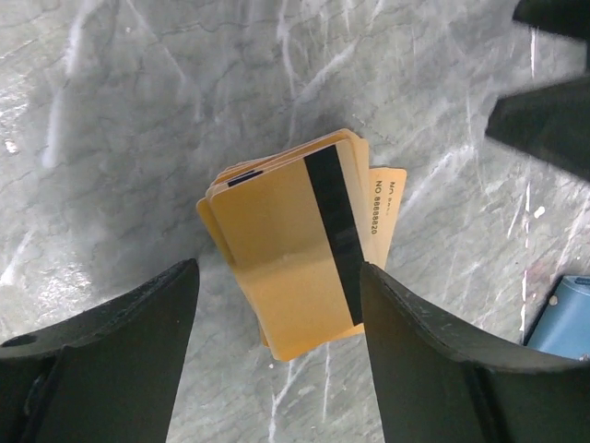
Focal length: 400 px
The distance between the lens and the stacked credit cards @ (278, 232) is 5.8 inches.
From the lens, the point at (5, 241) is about 5.0 inches away.
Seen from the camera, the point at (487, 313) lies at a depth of 9.3 inches.
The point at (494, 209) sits 8.0 inches from the camera.
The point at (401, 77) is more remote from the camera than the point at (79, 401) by 3.4 inches.
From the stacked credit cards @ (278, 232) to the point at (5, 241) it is 3.5 inches.
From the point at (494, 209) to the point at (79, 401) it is 7.8 inches.
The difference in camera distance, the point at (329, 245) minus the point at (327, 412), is -2.4 inches.
